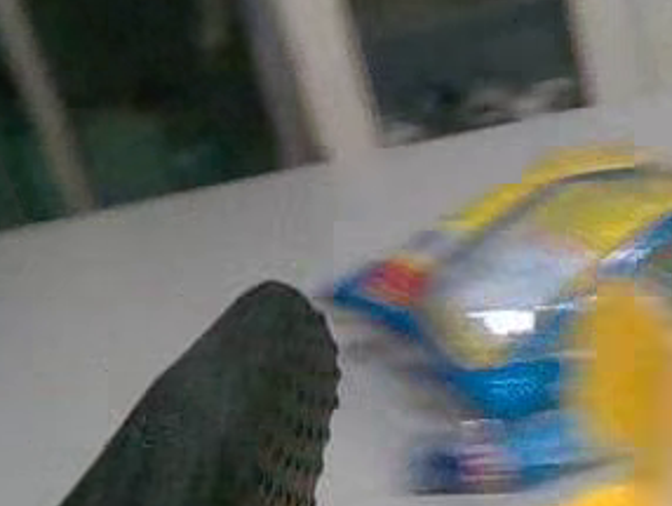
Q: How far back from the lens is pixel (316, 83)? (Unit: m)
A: 1.018
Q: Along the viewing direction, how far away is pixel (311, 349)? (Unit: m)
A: 0.099
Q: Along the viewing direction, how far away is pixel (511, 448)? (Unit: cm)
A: 25.8
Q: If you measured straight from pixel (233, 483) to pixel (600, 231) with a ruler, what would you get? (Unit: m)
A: 0.237
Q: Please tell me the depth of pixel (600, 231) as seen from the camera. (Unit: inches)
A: 11.5
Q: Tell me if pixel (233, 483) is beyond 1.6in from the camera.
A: Yes.
